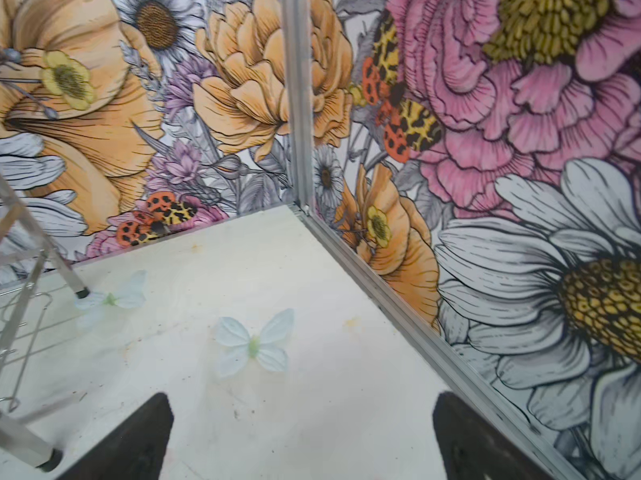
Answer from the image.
- depth of the surface at (543,267): 25.0 centimeters
- the surface at (428,79) distance from the surface at (480,255): 18.2 centimeters
- real distance the surface at (245,243) to the surface at (3,423): 33.9 centimeters
- depth at the surface at (428,79): 29.8 centimeters
- farther object (the surface at (245,243) | the surface at (410,441)): The surface at (245,243)
- farther from camera (the surface at (583,53) vs the surface at (480,255)): The surface at (480,255)
